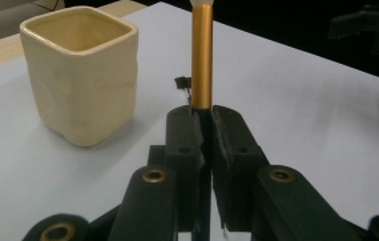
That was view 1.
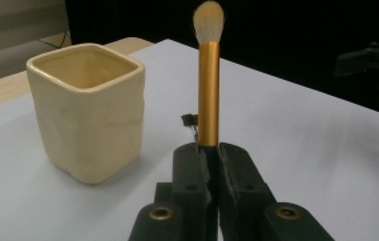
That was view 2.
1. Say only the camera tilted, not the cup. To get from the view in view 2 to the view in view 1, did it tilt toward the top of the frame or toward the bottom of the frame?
Toward the bottom of the frame.
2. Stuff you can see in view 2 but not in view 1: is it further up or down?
Up.
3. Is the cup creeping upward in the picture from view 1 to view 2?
No.
